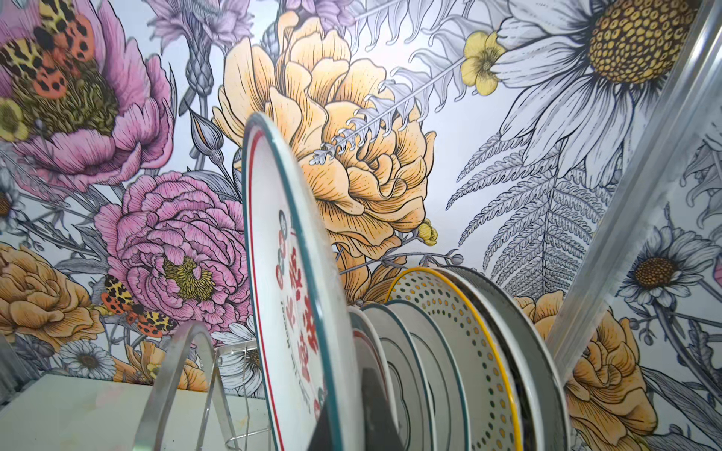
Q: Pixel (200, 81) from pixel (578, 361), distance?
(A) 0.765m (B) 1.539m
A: A
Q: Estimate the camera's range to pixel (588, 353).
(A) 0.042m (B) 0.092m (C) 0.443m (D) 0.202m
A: C
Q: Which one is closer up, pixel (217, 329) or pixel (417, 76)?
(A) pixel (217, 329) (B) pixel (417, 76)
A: B
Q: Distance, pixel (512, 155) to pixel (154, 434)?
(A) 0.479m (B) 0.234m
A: A
